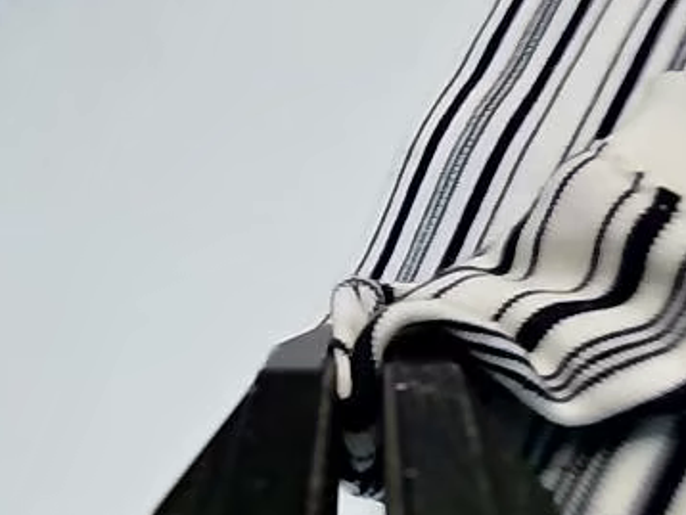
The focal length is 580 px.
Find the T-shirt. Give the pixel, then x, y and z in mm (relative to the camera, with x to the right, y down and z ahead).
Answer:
[663,286], at (48, 4, 83)

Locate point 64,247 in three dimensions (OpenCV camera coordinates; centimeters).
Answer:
(-13.8, -0.4, 30.0)

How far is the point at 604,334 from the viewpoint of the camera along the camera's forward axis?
0.08 meters

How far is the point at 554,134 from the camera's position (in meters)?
0.15

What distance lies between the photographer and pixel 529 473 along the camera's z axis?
0.06 metres

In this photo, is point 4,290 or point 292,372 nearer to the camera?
point 292,372

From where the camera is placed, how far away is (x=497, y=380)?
85 mm

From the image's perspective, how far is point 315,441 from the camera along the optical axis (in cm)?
6.3

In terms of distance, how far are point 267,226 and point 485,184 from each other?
0.09m

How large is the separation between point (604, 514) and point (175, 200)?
0.21 m

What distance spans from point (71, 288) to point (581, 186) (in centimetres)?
24.6

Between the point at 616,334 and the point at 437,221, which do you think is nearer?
the point at 616,334

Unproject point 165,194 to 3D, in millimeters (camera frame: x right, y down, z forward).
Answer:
(-76, -27, 260)

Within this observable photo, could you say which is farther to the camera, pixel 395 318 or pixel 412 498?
pixel 395 318

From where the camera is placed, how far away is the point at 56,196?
334mm

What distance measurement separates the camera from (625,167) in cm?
9.4

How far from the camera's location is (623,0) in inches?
5.99
